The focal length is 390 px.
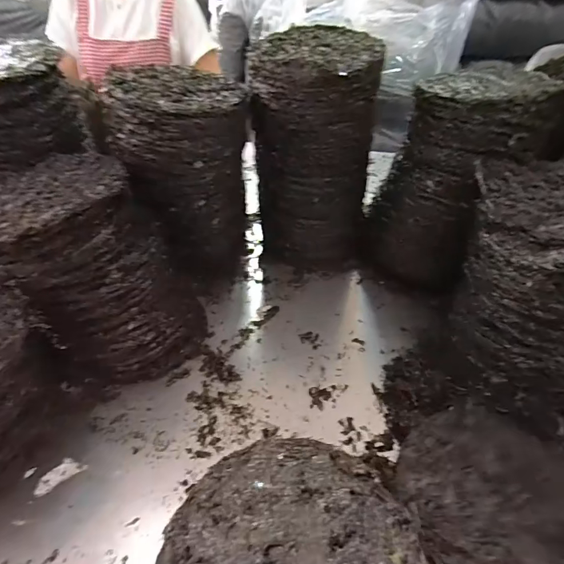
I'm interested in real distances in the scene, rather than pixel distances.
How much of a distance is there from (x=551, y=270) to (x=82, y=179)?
0.531 m

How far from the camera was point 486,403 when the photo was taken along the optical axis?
0.510 metres

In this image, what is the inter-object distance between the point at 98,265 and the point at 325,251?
389 millimetres

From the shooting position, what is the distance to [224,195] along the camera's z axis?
2.028ft

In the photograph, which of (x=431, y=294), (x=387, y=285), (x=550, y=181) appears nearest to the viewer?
(x=550, y=181)

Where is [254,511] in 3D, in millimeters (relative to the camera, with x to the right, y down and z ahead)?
(-22, 189, 322)

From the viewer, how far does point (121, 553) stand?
40.3 cm

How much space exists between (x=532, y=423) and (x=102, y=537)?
1.687ft

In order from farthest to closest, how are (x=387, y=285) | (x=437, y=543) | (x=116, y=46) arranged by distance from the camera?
(x=116, y=46) > (x=387, y=285) > (x=437, y=543)

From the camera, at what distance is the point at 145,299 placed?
1.714 ft

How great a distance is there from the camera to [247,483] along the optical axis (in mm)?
340

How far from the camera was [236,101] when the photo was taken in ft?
1.783

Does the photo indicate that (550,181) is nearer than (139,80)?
Yes

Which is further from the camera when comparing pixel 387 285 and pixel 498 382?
pixel 387 285

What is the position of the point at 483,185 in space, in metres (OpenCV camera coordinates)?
(0.236, -0.113, 0.458)

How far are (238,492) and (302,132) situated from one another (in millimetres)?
463

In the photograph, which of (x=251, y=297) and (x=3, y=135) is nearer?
(x=3, y=135)

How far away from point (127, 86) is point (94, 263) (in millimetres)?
243

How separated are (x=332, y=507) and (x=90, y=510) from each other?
0.286m

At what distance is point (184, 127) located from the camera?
503 mm

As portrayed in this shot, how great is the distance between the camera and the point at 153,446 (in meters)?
0.489

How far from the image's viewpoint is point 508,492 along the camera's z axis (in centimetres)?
40.1

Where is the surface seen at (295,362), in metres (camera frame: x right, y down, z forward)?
(0.020, 0.120, 0.581)
